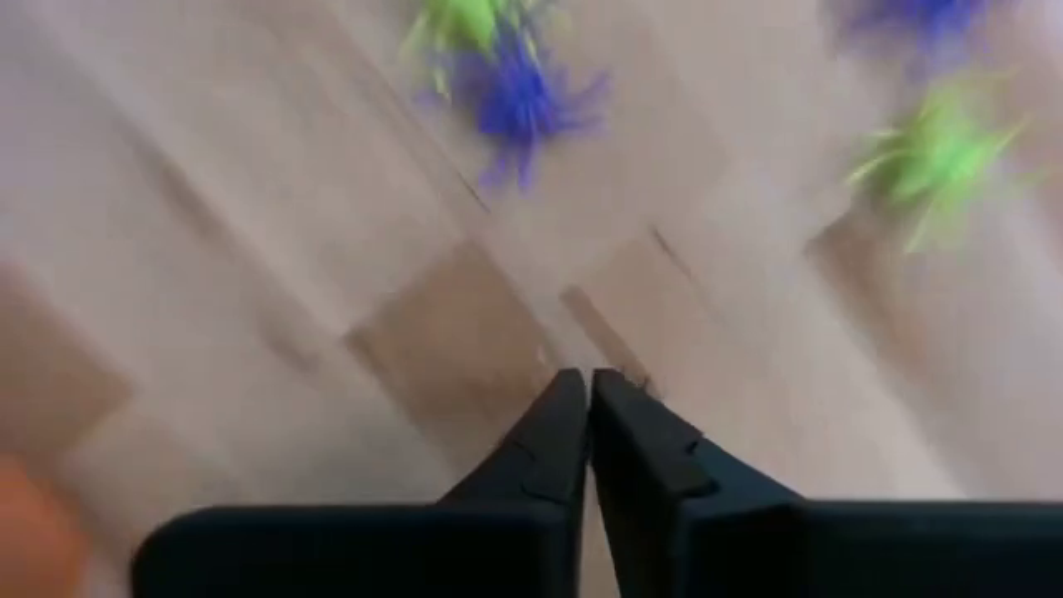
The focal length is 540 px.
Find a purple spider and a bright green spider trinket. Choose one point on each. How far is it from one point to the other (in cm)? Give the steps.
Purple spider: pixel (507, 83), depth: about 10.8 cm
Bright green spider trinket: pixel (932, 160), depth: about 11.2 cm
Offset in the image plane: about 9.0 cm
Depth offset = 11.2 - 10.8 = 0.4 cm
Distance = sqrt(offset in the image plane^2 + depth offset^2) = sqrt(9.0^2 + 0.4^2) = 9.0 cm
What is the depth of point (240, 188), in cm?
11.3
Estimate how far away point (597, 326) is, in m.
0.12
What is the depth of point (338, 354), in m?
0.12
